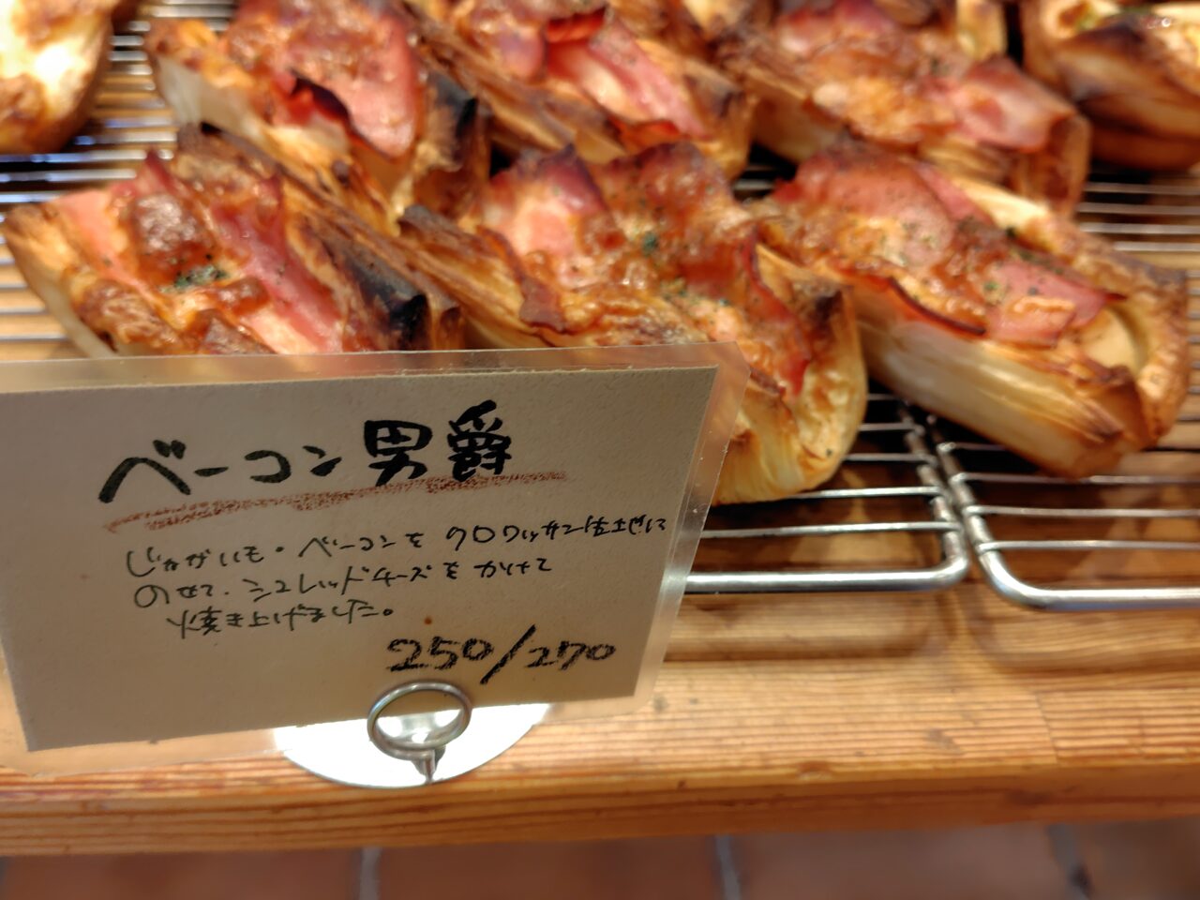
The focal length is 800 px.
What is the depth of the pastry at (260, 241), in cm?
23.3
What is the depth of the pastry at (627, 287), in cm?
23.5
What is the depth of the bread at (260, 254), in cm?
23.3
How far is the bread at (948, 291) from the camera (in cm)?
24.7
